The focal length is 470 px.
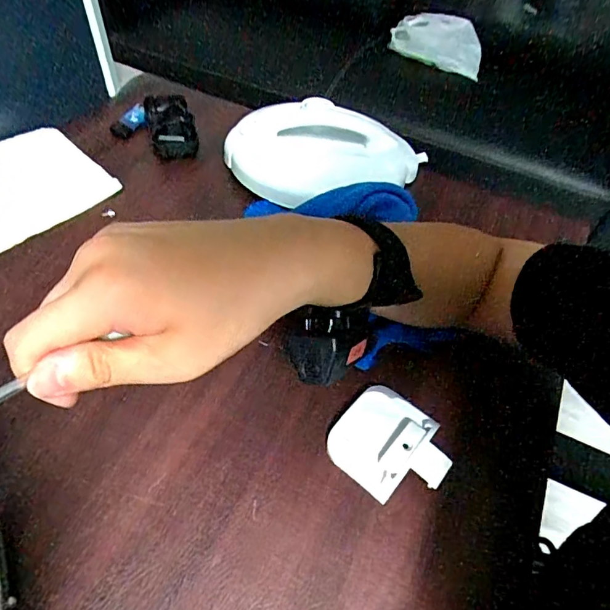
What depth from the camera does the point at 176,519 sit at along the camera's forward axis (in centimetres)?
31.4

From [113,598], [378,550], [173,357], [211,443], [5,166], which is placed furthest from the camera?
[5,166]

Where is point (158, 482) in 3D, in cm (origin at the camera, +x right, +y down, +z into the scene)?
(-10.2, 12.3, 32.9)

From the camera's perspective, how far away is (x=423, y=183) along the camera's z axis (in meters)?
0.562

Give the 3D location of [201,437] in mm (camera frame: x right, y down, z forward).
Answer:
(-78, 99, 353)

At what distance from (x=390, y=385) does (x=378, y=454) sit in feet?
0.198

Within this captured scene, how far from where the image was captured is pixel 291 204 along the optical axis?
505 millimetres

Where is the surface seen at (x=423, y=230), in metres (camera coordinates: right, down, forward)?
(0.089, -0.056, 0.356)

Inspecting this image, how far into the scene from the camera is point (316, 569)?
301mm

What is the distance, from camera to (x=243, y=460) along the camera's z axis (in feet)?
1.131

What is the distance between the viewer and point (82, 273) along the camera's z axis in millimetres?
181

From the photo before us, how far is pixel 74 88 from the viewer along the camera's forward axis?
62.5 cm

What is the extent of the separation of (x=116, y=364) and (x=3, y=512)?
0.628ft

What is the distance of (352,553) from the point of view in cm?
30.9

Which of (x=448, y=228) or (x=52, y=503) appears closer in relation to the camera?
(x=52, y=503)

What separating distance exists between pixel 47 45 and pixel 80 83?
5.3 cm

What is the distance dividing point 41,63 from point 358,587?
0.678 metres

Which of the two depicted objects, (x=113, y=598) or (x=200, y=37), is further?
(x=200, y=37)

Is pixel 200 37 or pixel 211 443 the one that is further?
pixel 200 37

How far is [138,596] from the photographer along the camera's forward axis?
285 millimetres

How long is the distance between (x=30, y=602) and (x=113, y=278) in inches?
8.88

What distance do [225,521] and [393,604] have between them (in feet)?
0.385

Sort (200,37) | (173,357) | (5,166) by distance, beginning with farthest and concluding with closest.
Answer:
(200,37) > (5,166) > (173,357)
